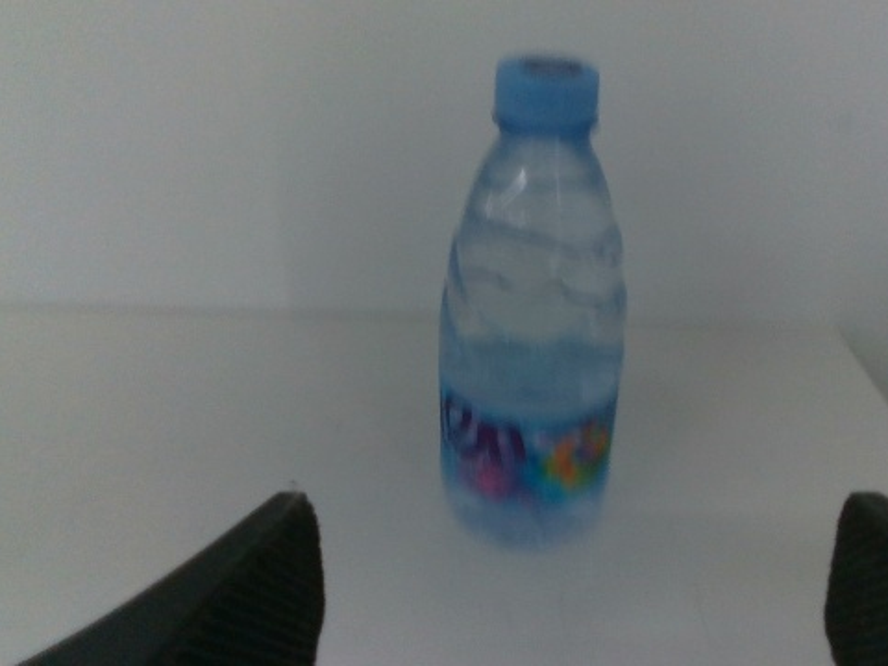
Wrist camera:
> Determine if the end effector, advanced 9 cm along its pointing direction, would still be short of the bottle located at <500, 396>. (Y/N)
Y
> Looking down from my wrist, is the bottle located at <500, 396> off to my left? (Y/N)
Y
